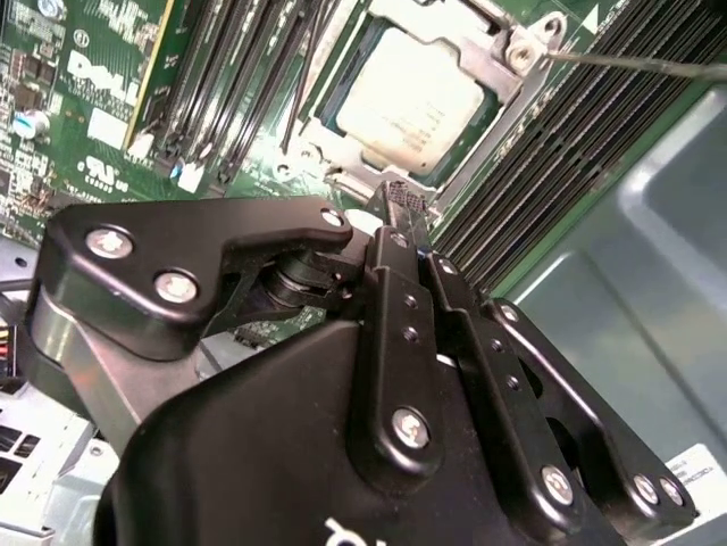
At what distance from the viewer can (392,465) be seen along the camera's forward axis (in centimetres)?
6.1

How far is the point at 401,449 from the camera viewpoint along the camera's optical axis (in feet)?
0.204

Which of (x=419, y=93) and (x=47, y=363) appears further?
(x=419, y=93)

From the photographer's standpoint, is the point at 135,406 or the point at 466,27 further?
the point at 466,27

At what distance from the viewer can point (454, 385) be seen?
0.093m

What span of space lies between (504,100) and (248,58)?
92 mm

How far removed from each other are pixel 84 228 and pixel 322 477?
0.053 meters

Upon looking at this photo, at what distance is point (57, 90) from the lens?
0.167m

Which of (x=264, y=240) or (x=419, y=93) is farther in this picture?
(x=419, y=93)

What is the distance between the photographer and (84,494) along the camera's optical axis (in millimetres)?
172

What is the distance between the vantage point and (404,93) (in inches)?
6.23

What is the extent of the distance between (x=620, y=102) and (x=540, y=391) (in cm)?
11.9

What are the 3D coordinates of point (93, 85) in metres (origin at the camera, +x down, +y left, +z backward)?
(-0.069, 0.099, -0.166)

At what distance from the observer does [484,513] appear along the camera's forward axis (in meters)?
0.069

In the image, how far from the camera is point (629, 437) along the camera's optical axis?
0.100 m

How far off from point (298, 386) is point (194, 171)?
12.1 centimetres

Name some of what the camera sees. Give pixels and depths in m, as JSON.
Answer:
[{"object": "cpu cover", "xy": [500, 71], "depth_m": 0.154}]

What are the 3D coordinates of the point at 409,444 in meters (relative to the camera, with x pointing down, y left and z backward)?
(0.025, -0.007, -0.064)
